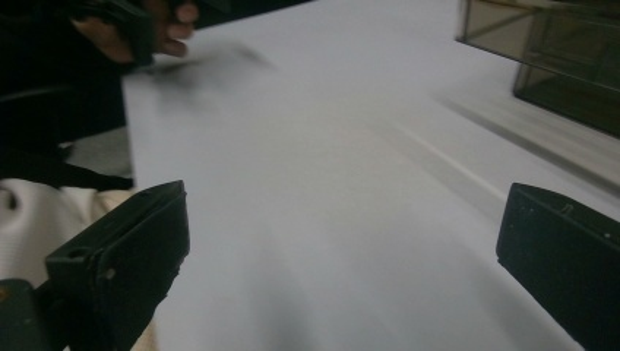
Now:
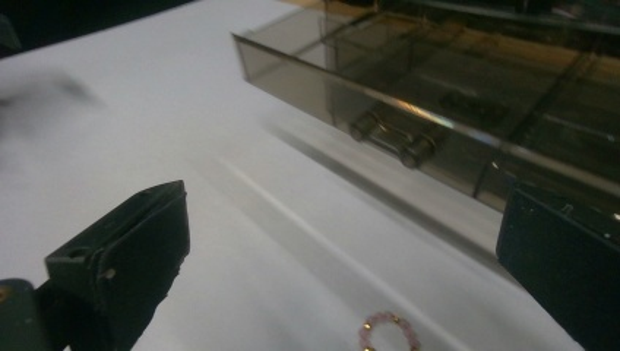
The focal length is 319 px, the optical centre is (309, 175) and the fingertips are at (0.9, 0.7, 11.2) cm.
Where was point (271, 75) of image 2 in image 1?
[495, 32]
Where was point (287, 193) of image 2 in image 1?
[475, 163]
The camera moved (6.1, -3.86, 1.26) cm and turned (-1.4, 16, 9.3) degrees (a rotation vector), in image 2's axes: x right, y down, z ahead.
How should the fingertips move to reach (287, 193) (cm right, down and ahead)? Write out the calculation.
In image 1: (475, 163)
Lens distortion: small
With the camera's turn undone = (475, 163) rotated by (1.4, -16, -9.3) degrees = (370, 139)
Shift in x = 370 − 287 = 83 px
Pixels from centre = 370 − 309 = 61 px
Depth = (focal length × move right − pixels from centre × move ahead) / shift = (319 × 6.1 − 61 × 1.26) / 83 = (1945.9 − 76.86) / 83 = 1869.04 / 83 = 22.5 cm
Right of the camera = (x − centre x) × depth / focal length = (287 − 309) × 22.5 / 319 = -1.6 cm
Down from the camera = (y − centre y) × depth / focal length = (193 − 175) × 22.5 / 319 = 1.3 cm
Offset = (right, down, depth) − fingertips = (-1.6, 1.3, 22.5) − (0.9, 0.7, 11.2) = (-2.5, 0.6, 11.3) cm
Between the fingers? no
